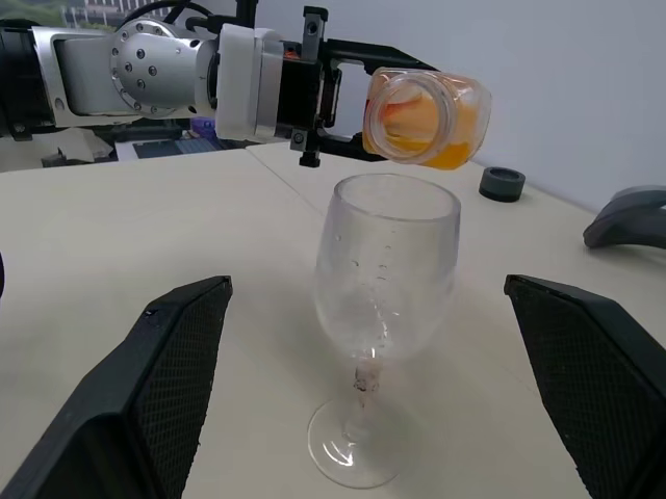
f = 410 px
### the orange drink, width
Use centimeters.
5cm

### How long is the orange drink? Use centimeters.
7cm

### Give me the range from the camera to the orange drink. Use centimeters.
21cm

